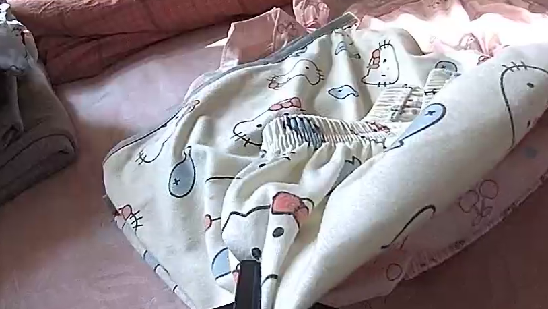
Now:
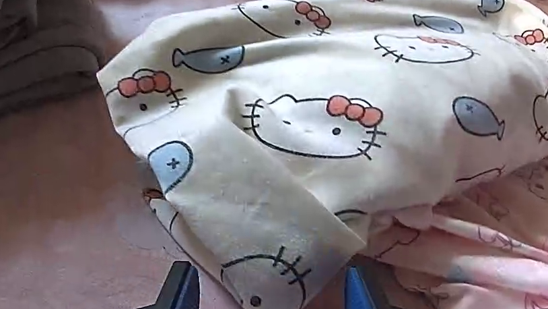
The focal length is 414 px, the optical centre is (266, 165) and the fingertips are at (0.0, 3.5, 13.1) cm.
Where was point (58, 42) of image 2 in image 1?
[42, 135]
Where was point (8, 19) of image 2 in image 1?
[4, 128]
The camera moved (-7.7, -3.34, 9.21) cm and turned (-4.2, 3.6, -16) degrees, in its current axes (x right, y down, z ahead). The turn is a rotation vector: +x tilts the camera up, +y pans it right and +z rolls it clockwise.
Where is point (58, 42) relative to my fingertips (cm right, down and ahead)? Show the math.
Same point in image 1: (42, 135)
Lens distortion: too large to triangulate
Depth by eye ~ 22.4 cm
Right of the camera ~ -12.8 cm
Down from the camera ~ -7.6 cm
Offset = (right, down, depth) - fingertips = (-12.8, -7.6, 22.4) - (0.0, 3.5, 13.1) = (-12.8, -11.1, 9.3) cm
If I closed now, would that point be between the fingertips? no
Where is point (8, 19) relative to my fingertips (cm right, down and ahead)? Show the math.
Same point in image 1: (4, 128)
Lens distortion: too large to triangulate
Depth by eye ~ 20.4 cm
Right of the camera ~ -15.7 cm
Down from the camera ~ -8.8 cm
Offset = (right, down, depth) - fingertips = (-15.7, -8.8, 20.4) - (0.0, 3.5, 13.1) = (-15.7, -12.3, 7.3) cm
If I closed now, would that point be between the fingertips? no
